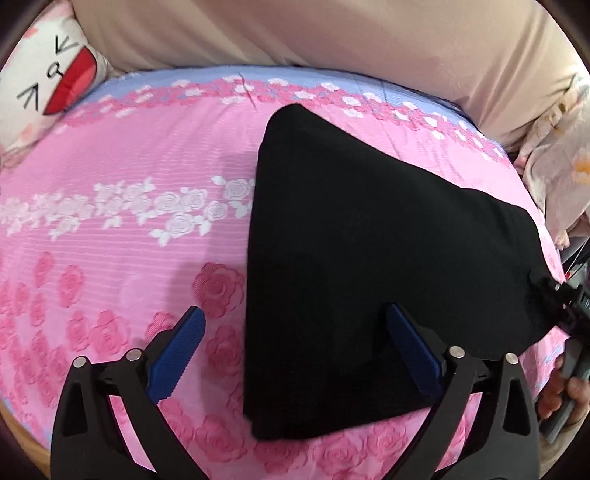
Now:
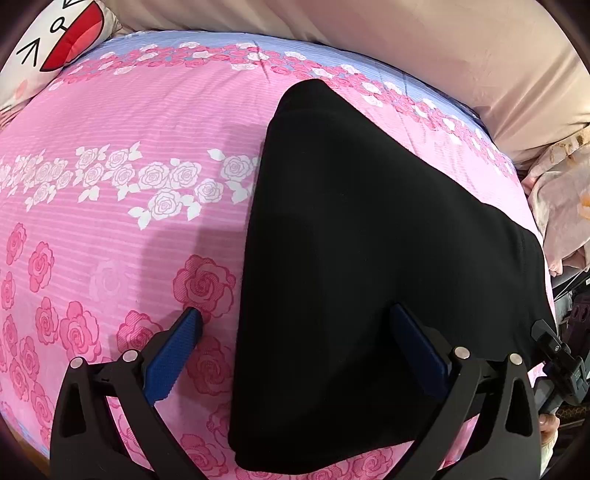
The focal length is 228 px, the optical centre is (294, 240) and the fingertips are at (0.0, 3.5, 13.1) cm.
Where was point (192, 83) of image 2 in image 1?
[189, 120]
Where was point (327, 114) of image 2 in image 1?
[308, 134]
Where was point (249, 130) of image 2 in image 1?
[244, 156]
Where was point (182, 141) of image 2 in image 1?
[188, 172]
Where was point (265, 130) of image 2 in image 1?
[257, 155]
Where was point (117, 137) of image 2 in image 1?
[130, 173]
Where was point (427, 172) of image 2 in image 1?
[407, 173]
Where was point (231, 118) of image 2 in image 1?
[227, 148]
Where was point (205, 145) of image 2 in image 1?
[209, 173]
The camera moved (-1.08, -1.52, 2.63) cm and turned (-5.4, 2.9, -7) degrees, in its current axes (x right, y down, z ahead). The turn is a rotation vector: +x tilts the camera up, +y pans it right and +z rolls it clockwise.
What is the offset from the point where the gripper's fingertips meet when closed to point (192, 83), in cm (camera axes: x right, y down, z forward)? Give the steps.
Same point in image 1: (189, 120)
Lens distortion: too large to triangulate
Depth ≈ 19.5 cm
Right of the camera ≈ -11.6 cm
Down from the camera ≈ -17.9 cm
Offset = (right, down, depth) − fingertips = (-11.6, -17.9, 19.5) − (0.0, 3.5, 13.1) = (-11.6, -21.4, 6.4) cm
If I closed now, would that point be between the fingertips? no
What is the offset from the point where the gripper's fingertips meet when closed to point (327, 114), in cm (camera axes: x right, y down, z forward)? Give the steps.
Same point in image 1: (308, 134)
Lens distortion: too large to triangulate
Depth ≈ 13.6 cm
Right of the camera ≈ 2.2 cm
Down from the camera ≈ -8.5 cm
Offset = (right, down, depth) − fingertips = (2.2, -8.5, 13.6) − (0.0, 3.5, 13.1) = (2.2, -12.0, 0.5) cm
If I closed now, would that point be between the fingertips? no
